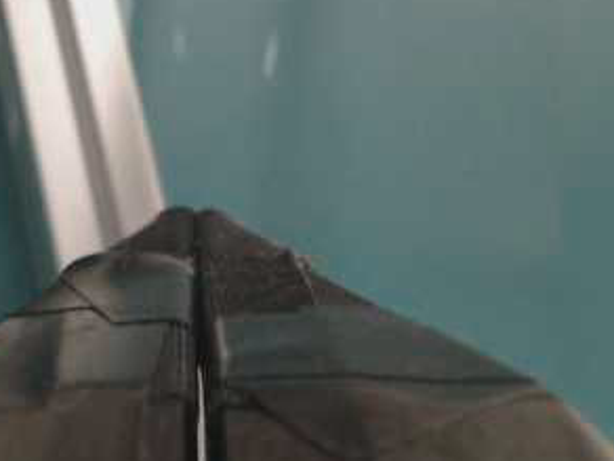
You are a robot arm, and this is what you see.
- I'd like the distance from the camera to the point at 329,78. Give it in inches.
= 17.4
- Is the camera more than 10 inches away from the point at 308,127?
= yes
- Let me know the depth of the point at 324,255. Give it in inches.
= 16.6
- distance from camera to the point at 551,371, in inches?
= 16.9
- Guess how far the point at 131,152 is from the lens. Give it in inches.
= 15.5
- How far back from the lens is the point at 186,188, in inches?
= 16.5
